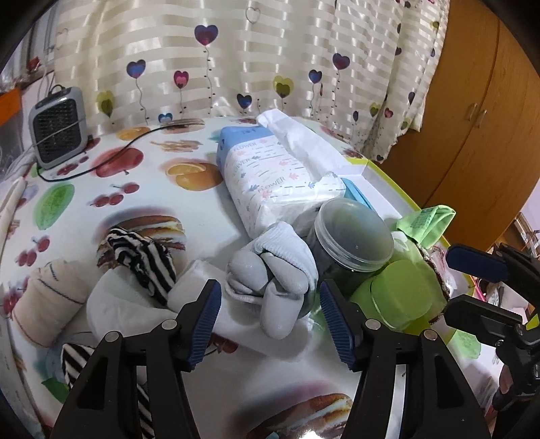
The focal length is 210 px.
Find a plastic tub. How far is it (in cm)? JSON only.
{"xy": [349, 241], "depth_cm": 14.1}
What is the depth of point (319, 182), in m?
0.169
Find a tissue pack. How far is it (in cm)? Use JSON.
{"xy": [270, 186], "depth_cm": 15.9}
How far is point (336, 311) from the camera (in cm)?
8.8
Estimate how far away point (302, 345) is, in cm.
13.8
